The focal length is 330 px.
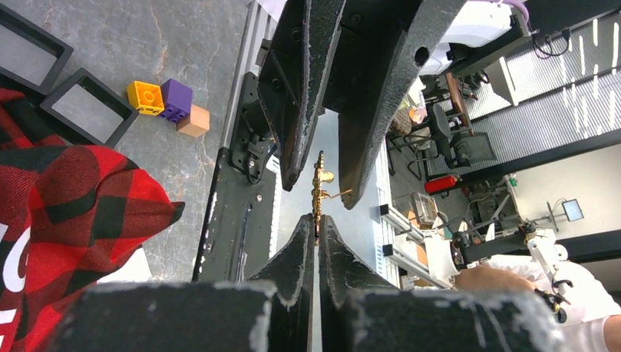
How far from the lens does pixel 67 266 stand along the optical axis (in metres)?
0.25

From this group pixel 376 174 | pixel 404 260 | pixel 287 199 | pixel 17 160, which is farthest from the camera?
pixel 376 174

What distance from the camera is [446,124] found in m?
3.08

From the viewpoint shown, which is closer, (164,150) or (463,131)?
(164,150)

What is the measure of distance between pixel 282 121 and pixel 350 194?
5.4cm

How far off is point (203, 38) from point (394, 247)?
2.091ft

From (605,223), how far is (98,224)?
15.605 ft

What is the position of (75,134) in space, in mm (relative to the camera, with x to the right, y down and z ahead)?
(-228, -41, 327)

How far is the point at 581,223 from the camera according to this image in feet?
11.93

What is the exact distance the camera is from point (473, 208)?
4.70 m

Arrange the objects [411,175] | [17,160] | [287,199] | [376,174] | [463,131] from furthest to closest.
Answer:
[411,175], [463,131], [376,174], [287,199], [17,160]

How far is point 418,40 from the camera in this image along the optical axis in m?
0.16

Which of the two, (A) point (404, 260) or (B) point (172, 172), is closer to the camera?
(B) point (172, 172)

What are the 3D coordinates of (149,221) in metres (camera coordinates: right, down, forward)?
(-0.137, 0.039, 0.286)

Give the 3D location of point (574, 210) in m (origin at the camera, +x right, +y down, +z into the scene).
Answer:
(3.042, 0.393, 3.674)

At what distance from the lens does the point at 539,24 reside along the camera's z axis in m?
0.78

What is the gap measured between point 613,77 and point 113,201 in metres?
4.87

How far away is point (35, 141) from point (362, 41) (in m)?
0.31

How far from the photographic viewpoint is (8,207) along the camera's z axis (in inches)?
6.84

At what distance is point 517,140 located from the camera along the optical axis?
3868 millimetres

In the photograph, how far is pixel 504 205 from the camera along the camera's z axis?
4.25 metres

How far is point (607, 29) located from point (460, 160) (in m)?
2.16

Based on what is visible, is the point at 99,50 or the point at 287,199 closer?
the point at 99,50
